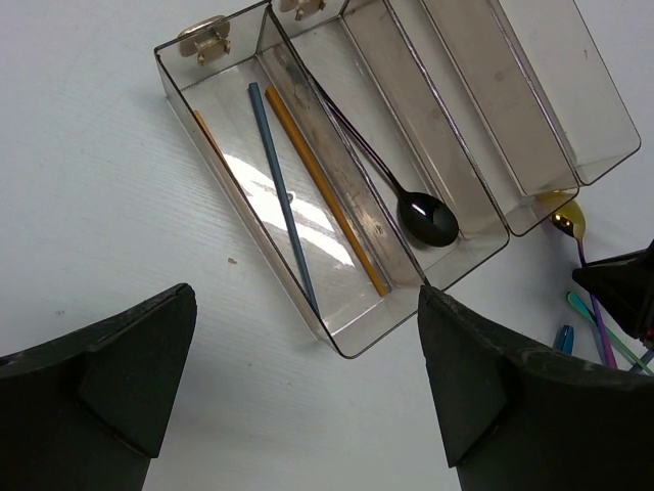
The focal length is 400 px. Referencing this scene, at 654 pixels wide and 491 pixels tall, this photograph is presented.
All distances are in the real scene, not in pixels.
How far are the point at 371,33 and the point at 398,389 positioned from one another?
299 millimetres

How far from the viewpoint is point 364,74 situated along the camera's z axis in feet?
1.107

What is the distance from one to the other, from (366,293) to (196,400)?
0.154 meters

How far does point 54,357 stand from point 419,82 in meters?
0.293

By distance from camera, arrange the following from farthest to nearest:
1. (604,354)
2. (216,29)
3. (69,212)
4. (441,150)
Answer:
(604,354), (441,150), (69,212), (216,29)

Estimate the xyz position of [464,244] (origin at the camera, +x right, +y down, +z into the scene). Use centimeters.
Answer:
(12.8, -0.4, 35.3)

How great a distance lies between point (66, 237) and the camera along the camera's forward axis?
27.6 cm

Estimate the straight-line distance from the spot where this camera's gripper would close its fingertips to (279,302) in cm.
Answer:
16.7

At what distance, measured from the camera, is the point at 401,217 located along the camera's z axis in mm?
340

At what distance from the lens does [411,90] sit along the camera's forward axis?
0.318m

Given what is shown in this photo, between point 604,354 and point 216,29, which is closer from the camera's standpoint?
point 216,29

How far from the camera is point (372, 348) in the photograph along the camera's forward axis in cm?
33.1

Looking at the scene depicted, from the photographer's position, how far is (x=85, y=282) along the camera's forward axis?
0.911 feet

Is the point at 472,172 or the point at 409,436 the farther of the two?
the point at 409,436

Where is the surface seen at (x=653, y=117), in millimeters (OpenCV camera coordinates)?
(356, -141, 423)

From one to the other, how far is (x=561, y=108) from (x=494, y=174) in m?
0.099

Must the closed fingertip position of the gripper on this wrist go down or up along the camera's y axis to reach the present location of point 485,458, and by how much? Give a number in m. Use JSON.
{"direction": "down", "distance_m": 0.030}

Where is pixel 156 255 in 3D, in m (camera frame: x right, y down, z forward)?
(-0.118, 0.004, 0.290)

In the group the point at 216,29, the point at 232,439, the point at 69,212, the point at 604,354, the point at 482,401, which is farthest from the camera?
the point at 604,354

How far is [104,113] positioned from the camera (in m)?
0.284

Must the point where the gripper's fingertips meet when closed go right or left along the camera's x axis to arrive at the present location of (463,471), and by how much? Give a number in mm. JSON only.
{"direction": "right", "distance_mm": 42}

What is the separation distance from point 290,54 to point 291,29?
2.46 inches

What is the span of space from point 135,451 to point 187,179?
22.7cm

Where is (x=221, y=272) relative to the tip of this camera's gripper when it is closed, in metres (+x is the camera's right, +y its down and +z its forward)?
(-0.068, 0.001, 0.152)

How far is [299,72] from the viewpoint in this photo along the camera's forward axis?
266mm

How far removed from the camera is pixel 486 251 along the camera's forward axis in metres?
0.306

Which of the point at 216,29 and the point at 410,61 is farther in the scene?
the point at 410,61
